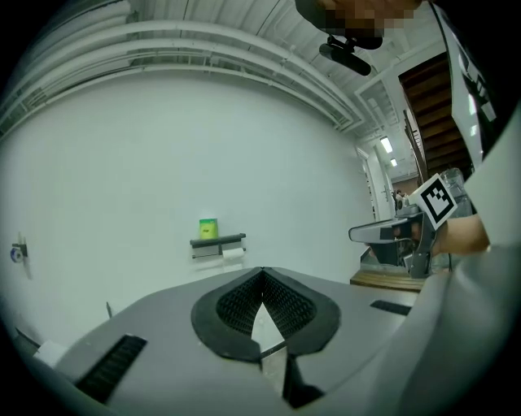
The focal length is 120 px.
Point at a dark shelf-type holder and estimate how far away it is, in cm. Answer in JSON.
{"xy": [218, 241], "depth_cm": 61.9}
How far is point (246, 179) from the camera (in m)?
0.849
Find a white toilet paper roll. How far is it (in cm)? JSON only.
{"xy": [232, 253], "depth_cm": 62.6}
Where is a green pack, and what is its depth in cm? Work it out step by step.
Pixel: (207, 227)
Endpoints: (208, 218), (208, 239)
Apparent span = 239 - 218 = 21 px
True span ≈ 10.6 cm
Depth = focal length × true span / apparent span = 120 × 10.6 / 21 = 60.6 cm
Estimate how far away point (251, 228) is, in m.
0.809
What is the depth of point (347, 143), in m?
1.981
